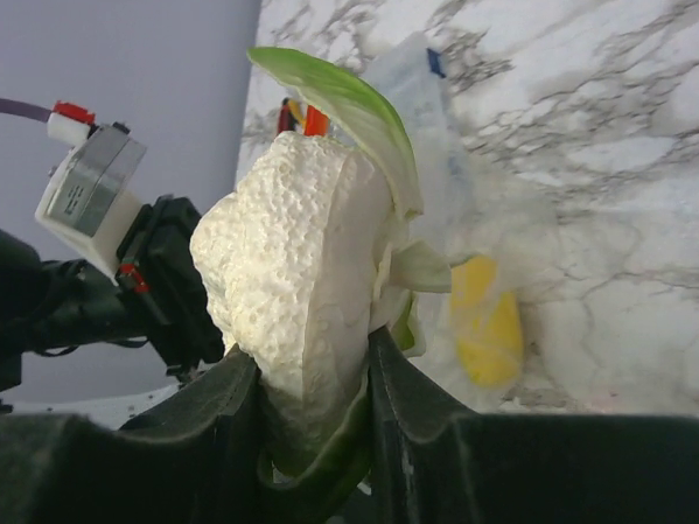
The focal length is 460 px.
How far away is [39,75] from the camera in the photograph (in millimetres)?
696

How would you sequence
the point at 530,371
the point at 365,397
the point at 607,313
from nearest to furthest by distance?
1. the point at 365,397
2. the point at 607,313
3. the point at 530,371

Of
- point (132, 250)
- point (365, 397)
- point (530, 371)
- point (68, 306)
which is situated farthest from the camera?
point (530, 371)

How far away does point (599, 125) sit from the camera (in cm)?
37.3

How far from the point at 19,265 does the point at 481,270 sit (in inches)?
13.68

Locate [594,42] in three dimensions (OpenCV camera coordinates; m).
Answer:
(0.204, -0.182, 0.381)

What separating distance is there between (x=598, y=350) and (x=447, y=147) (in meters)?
0.244

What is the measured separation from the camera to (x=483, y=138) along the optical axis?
45.6 centimetres

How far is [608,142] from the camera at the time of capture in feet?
1.203

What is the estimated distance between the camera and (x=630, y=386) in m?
0.341

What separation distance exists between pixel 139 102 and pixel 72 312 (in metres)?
0.630

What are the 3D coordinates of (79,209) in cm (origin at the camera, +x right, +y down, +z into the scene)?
(-13.0, -2.5, 21.7)

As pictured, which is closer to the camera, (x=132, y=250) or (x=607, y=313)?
(x=132, y=250)

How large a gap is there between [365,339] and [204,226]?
0.172 feet

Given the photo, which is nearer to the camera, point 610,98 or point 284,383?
point 284,383

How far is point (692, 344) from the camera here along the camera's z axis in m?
0.315

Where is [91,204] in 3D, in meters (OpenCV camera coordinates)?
(-0.124, -0.028, 0.218)

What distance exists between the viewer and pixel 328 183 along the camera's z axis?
112 mm

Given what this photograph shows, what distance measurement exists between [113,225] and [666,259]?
0.365 m

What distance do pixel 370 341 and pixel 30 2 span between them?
2.792ft

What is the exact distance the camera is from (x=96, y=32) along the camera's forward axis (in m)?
0.735

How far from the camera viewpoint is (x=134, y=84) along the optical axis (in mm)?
780

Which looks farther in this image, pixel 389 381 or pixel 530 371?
pixel 530 371
